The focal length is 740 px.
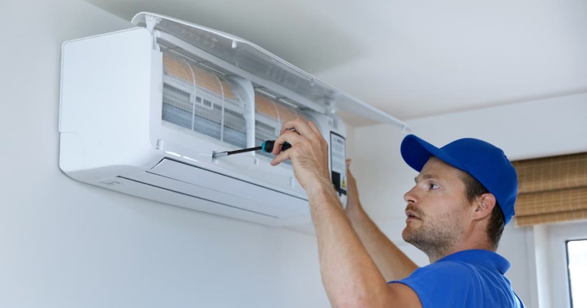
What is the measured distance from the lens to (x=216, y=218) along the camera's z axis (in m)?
2.46

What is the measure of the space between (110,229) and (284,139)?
806mm

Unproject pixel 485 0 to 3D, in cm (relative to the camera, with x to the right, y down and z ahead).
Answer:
(54, -43, 206)

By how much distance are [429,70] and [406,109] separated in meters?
0.48

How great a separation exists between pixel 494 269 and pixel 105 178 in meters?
0.99

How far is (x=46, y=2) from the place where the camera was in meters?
1.93

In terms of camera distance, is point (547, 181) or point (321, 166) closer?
point (321, 166)

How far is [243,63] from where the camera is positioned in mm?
2141

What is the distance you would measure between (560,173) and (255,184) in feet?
4.56

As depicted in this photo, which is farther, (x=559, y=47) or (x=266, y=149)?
(x=559, y=47)

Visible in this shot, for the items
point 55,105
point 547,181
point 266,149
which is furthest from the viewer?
point 547,181

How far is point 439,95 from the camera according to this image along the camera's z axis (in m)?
2.91

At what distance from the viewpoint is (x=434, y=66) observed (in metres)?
2.58

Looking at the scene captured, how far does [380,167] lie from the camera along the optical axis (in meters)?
3.29

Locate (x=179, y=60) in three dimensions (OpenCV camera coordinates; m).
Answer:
(-0.30, -0.24, 1.93)

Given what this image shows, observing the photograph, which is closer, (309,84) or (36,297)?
(36,297)

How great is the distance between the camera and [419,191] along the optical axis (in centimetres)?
162

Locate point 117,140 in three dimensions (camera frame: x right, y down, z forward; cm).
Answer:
(-42, -3, 177)

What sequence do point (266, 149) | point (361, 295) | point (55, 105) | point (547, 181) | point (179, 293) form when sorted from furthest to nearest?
point (547, 181)
point (179, 293)
point (55, 105)
point (266, 149)
point (361, 295)

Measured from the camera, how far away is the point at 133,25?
2172mm

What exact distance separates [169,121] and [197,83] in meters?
0.16

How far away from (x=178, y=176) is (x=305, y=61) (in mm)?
799

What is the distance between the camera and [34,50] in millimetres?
1879
